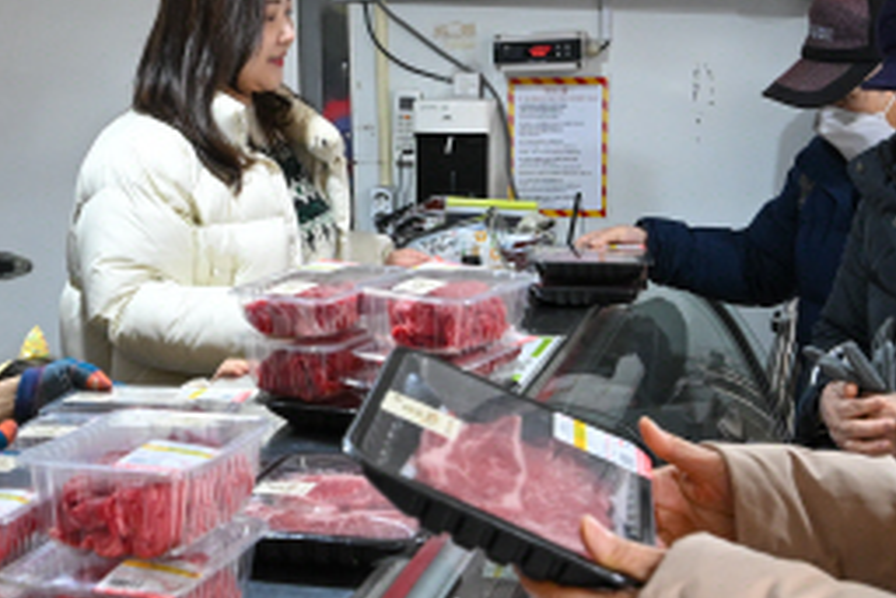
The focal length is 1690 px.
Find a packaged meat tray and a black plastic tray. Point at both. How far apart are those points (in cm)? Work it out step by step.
Packaged meat tray: at (498, 470), depth ~ 119.6 cm
Black plastic tray: at (456, 508), depth ~ 109.3 cm
Gap in the image plane ~ 3.6 cm
Depth gap = 119.6 - 109.3 = 10.3 cm
Distance = sqrt(gap in the image plane**2 + depth gap**2) = sqrt(3.6**2 + 10.3**2) = 10.9 cm
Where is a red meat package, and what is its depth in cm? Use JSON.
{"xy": [138, 596], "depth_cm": 130.6}
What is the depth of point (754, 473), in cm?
134.2
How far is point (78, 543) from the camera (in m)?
1.380
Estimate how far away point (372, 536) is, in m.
1.552
